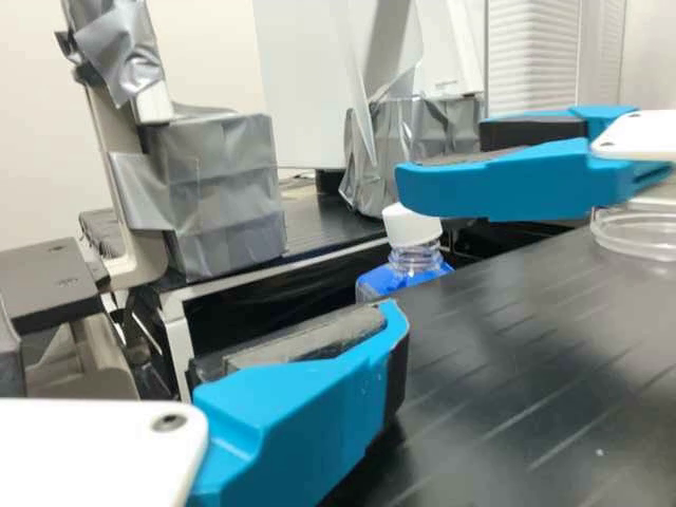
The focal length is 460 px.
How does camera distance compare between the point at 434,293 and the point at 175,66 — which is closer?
the point at 434,293

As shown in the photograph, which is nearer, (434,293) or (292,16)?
(434,293)

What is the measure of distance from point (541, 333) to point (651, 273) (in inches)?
4.52

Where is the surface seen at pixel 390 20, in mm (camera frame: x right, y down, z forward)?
(54, -243, 482)

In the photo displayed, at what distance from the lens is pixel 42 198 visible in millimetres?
931

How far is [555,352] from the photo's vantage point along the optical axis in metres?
0.20

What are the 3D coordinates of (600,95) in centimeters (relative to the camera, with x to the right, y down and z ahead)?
(32.4, -19.6, 57.5)

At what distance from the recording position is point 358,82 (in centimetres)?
37.1

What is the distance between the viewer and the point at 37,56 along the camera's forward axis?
34.76 inches

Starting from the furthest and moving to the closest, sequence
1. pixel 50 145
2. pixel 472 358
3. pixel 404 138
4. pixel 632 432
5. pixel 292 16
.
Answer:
pixel 50 145 → pixel 292 16 → pixel 404 138 → pixel 472 358 → pixel 632 432

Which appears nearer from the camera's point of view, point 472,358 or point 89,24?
point 472,358

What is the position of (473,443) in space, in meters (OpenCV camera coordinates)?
(0.044, 0.062, 0.152)

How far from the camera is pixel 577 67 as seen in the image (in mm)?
503

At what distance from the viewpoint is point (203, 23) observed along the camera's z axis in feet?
3.37

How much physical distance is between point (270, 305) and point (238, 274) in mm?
372

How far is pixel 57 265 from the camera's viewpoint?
0.32 m

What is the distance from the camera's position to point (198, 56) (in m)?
1.03

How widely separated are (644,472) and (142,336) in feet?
1.20

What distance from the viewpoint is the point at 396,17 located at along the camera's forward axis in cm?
47.5

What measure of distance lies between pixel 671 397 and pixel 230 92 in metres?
1.08

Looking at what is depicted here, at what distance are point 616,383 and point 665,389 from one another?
0.02 m

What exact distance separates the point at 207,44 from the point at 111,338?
2.881 ft

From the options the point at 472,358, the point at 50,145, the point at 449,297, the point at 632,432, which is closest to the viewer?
the point at 632,432
